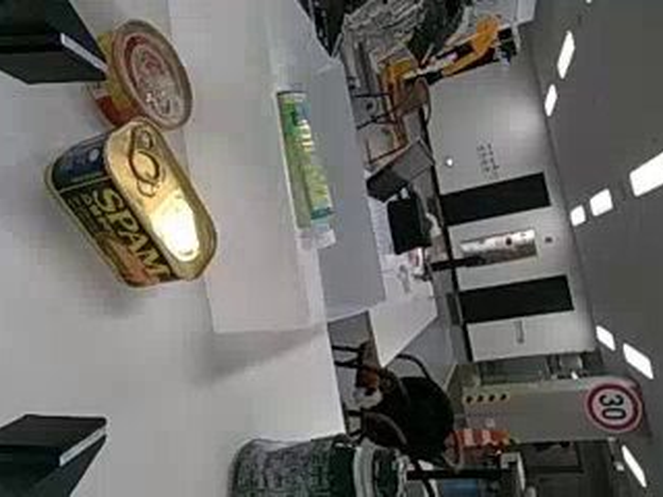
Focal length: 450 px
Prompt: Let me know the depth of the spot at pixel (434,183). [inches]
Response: Roughly 297.5 in.

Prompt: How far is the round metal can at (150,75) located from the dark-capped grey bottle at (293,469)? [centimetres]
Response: Roughly 30.9 cm.

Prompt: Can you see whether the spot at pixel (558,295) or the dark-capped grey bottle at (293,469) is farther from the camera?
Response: The spot at pixel (558,295).

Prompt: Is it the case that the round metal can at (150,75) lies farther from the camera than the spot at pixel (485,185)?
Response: No.

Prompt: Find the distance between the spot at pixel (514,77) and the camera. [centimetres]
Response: Roughly 705.6 cm.

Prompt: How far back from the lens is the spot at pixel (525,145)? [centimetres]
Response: Roughly 706.8 cm.

